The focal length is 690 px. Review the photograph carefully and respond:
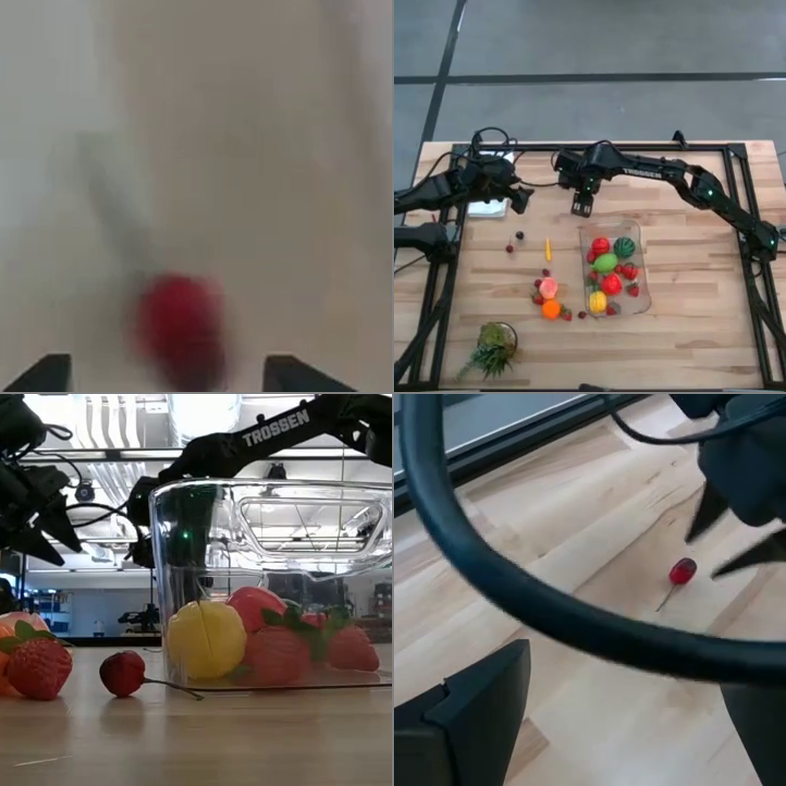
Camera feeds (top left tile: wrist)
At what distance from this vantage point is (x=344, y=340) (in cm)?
14.9

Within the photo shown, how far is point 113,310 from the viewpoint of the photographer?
142mm

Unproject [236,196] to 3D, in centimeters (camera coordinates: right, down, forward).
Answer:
(0.8, 0.0, 14.5)

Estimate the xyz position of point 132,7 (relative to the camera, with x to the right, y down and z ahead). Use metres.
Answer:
(-0.013, -0.037, 0.142)

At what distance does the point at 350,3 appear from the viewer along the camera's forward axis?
148 mm

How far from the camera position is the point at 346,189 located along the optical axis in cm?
14.9

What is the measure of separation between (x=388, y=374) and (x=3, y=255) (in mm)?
86

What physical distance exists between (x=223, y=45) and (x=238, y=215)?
0.034 meters

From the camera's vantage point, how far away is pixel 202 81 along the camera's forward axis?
0.473 feet

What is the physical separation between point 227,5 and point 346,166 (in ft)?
0.134

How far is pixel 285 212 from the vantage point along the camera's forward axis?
147mm

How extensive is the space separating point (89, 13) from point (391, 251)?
0.079 m

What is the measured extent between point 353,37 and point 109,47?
0.050m

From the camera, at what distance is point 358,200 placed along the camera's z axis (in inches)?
5.87

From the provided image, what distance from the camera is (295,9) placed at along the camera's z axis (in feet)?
0.481

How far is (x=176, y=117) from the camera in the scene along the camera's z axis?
143 mm

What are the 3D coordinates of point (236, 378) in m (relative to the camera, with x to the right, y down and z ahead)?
(0.008, 0.039, 0.146)
